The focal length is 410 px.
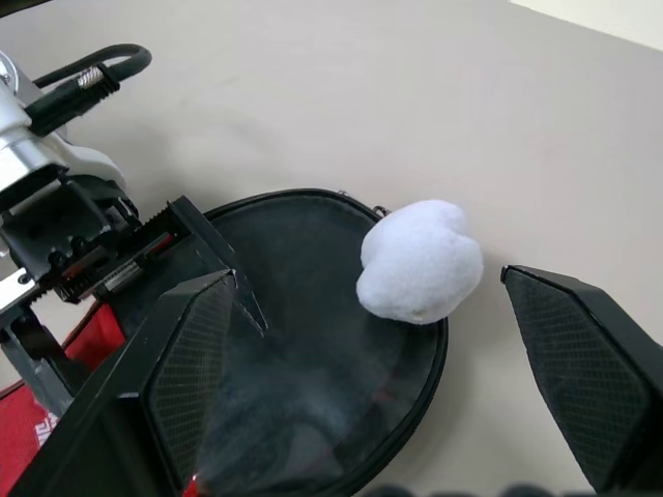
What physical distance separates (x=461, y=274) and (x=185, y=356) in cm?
12.7

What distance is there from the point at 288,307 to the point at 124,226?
86 mm

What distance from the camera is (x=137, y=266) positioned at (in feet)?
0.69

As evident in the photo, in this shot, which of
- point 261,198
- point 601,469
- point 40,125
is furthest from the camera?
point 261,198

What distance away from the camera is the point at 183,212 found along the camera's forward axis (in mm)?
199

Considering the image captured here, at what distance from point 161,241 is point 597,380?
193 mm

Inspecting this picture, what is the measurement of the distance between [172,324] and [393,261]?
0.389 ft

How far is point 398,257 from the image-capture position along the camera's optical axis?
0.17 meters

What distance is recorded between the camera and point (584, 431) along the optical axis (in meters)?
0.07

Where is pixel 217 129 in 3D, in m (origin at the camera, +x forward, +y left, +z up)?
(0.323, 0.087, 0.094)

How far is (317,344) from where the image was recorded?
0.20 m

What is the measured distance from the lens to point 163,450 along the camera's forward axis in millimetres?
63

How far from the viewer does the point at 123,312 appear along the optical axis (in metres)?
0.21

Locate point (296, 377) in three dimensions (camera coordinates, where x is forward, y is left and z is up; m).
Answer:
(0.188, 0.013, -0.059)

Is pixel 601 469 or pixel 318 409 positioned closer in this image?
pixel 601 469

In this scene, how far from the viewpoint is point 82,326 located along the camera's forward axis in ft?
0.69

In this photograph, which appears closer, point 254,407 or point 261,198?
point 254,407

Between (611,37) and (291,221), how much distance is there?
1.118 ft

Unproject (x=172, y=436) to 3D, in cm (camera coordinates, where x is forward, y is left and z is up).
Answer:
(6.5, 2.5, -3.0)

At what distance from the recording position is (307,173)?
0.934ft

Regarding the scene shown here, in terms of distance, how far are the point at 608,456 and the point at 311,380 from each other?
5.26 inches

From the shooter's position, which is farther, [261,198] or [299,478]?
[261,198]

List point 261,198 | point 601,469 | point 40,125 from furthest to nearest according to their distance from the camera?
1. point 261,198
2. point 40,125
3. point 601,469
